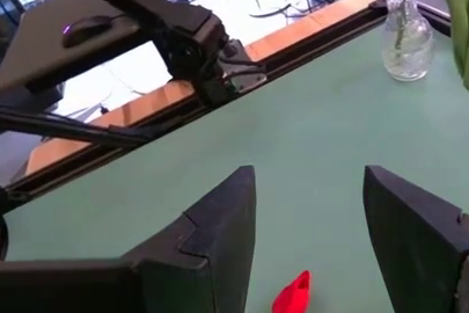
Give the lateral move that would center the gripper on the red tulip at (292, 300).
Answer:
About 0.003 meters to the left.
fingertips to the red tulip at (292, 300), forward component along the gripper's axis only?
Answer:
The red tulip at (292, 300) is 0.155 meters ahead.
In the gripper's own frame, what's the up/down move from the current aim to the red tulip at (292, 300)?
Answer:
Estimate: 0.209 meters down.
